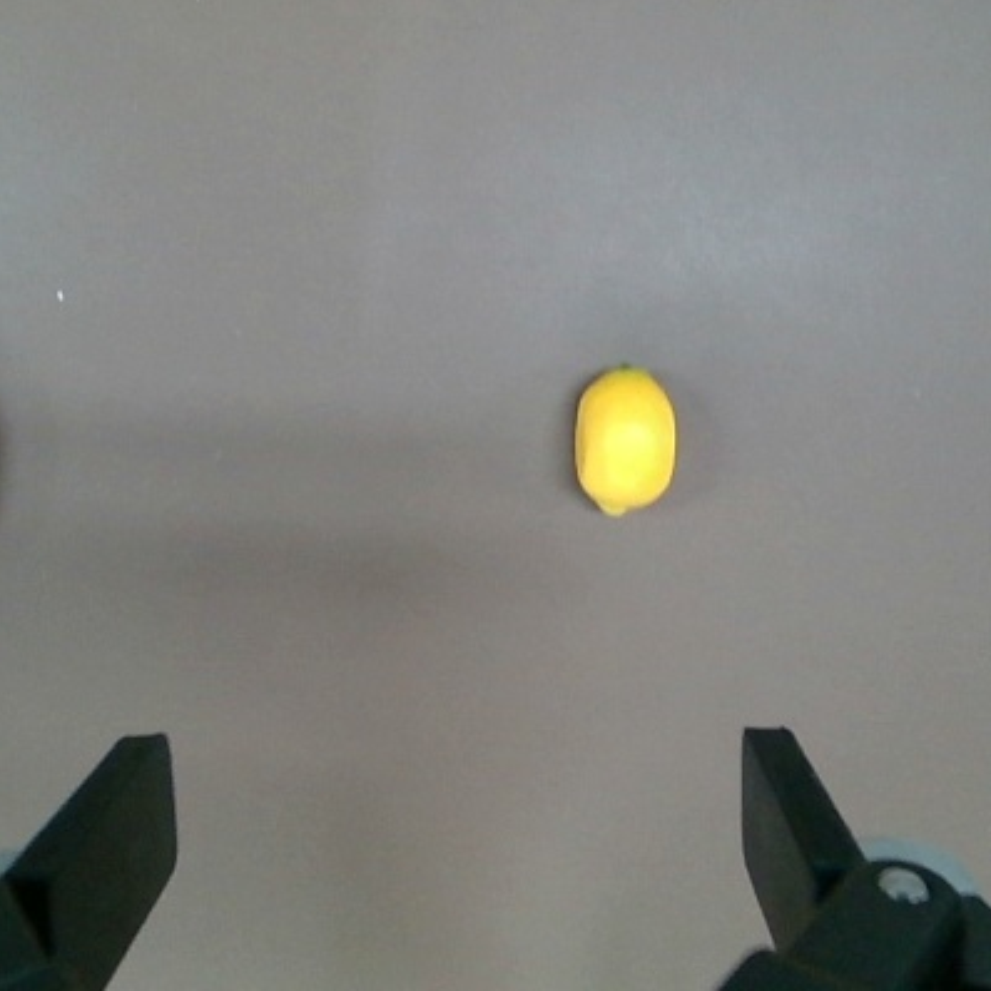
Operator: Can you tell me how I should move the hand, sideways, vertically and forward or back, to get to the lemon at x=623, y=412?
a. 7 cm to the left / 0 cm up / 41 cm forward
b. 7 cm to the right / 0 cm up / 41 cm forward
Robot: b
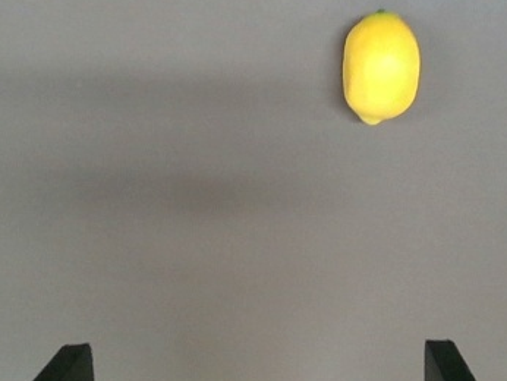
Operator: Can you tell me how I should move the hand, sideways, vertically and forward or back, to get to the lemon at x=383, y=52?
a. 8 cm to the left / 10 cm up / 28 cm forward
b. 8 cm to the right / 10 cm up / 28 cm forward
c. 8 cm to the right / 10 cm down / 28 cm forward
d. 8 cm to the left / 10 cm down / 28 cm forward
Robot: b
